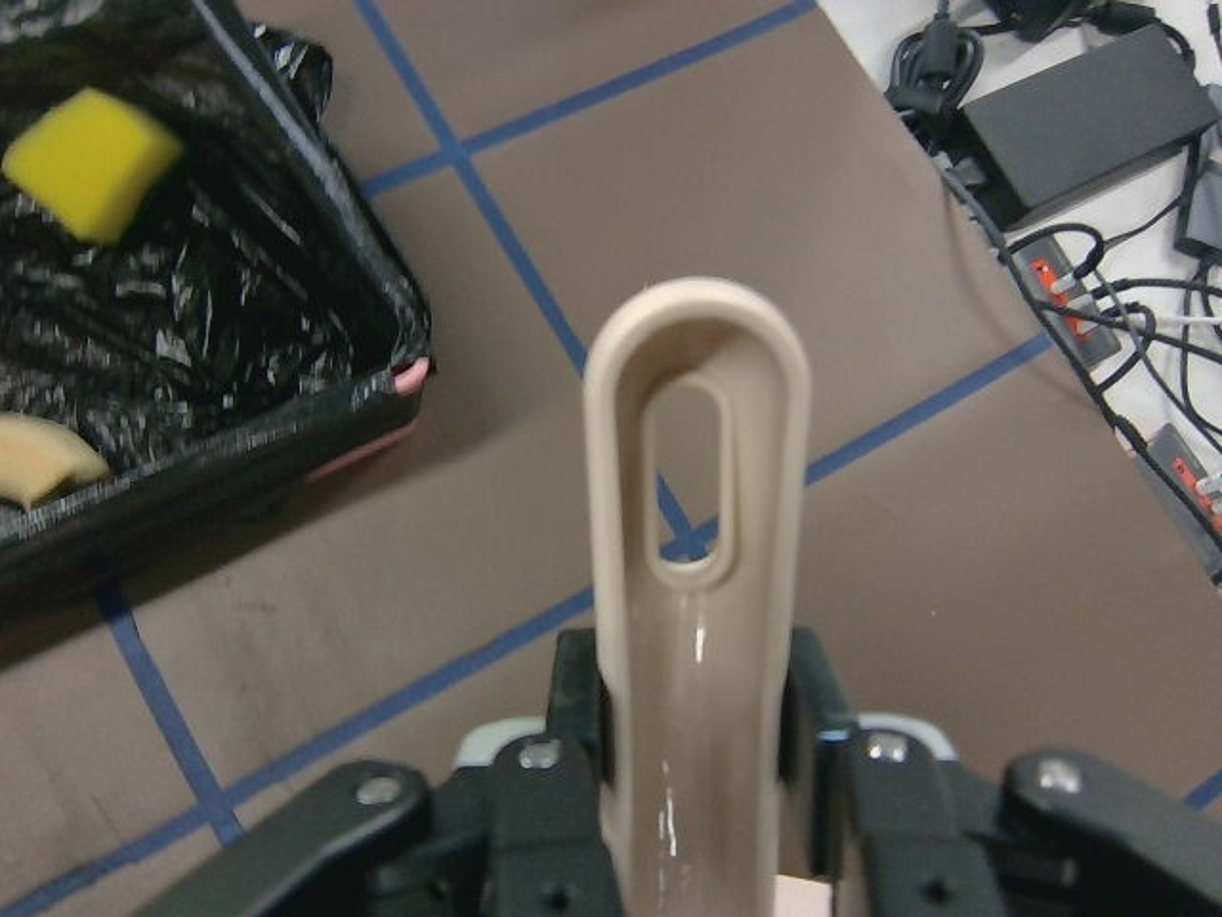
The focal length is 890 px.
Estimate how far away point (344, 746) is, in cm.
39.0
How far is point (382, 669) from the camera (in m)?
0.399
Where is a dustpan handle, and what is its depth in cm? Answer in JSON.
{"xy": [694, 635], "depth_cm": 14.6}
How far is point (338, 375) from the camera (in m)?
0.413
